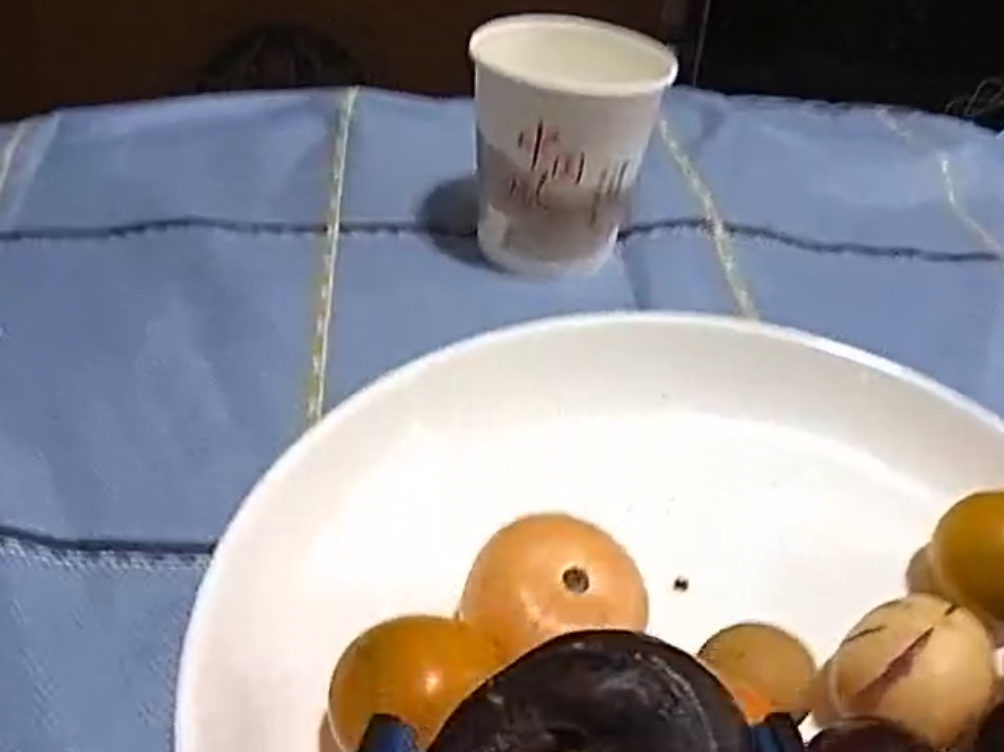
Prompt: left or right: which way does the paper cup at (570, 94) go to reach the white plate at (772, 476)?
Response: right

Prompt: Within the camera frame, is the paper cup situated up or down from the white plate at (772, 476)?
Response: up

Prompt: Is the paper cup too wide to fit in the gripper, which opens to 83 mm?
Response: no

